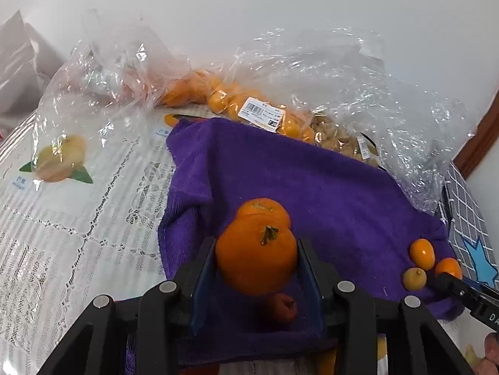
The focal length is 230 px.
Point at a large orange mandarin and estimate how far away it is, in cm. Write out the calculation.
Position in the image: (256, 249)
Edges: (216, 258), (296, 251)
Size in pixels = sqrt((296 - 216)**2 + (258 - 251)**2) = 80 px
Physical size ~ 3.8 cm
Depth = focal length * physical size / size in pixels = 230 * 3.8 / 80 = 10.9 cm
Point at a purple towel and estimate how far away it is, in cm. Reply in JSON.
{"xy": [356, 216], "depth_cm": 24.9}
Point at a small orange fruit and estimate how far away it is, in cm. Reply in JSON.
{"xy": [420, 249], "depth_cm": 21.5}
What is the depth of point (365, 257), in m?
0.207
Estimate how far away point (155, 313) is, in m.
0.061
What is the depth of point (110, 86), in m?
0.195
